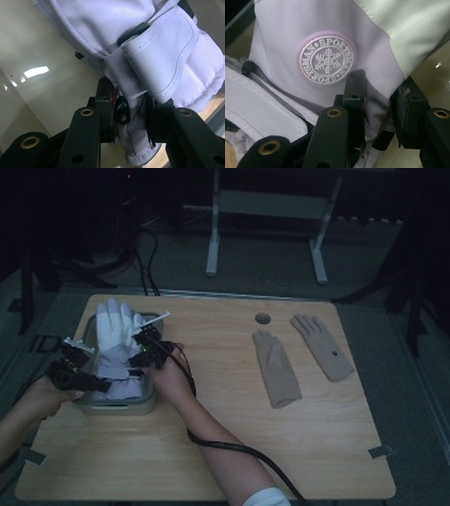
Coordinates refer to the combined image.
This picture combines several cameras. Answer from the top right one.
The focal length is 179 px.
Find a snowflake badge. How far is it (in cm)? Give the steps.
Pixel: (326, 60)
Edge pixels: (299, 60), (353, 60)
Apparent size = 353 − 299 = 54 px
Actual size ≈ 2.4 cm
Depth = focal length × actual size ÷ apparent size = 179 × 2.4 ÷ 54 = 8.0 cm
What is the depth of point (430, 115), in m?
0.069
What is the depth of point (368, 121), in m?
0.088
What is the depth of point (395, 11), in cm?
7.2
